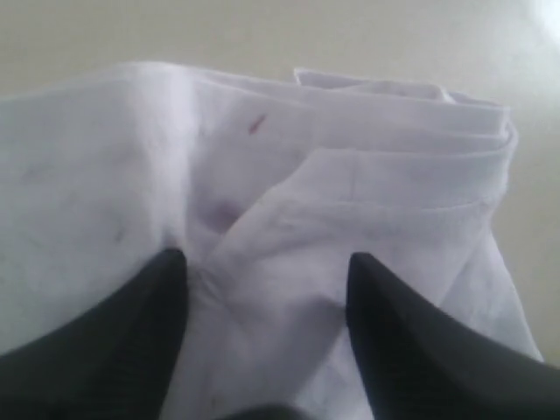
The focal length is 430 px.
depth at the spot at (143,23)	14.5 centimetres
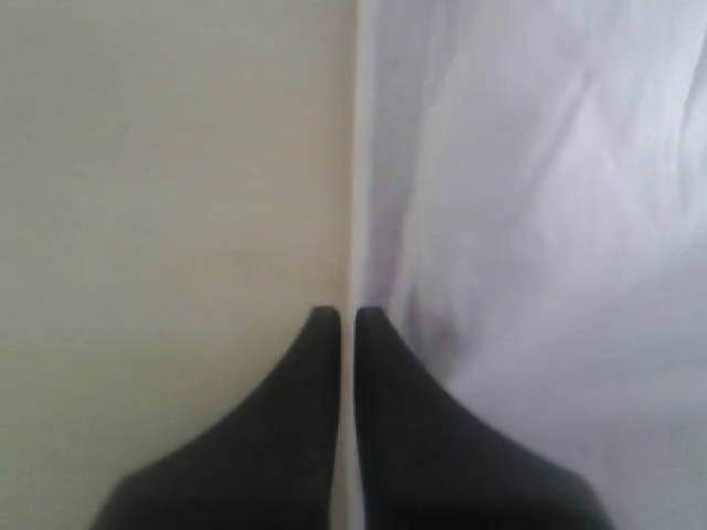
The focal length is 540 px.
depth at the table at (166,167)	14.3 centimetres
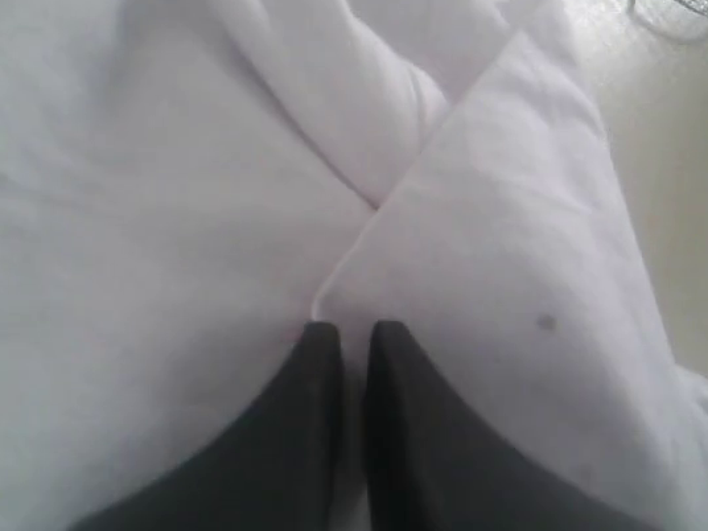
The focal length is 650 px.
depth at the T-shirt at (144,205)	12.7 centimetres
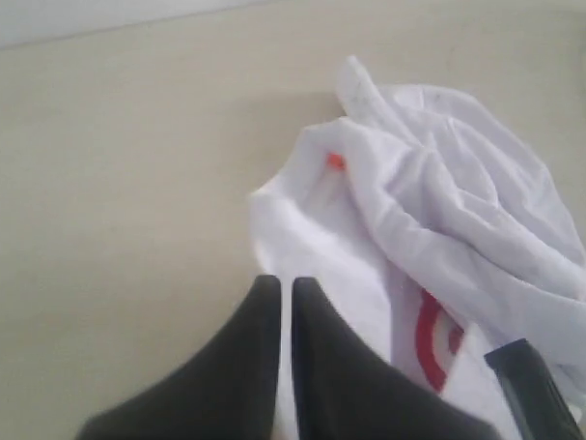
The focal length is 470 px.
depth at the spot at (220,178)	44.6 centimetres
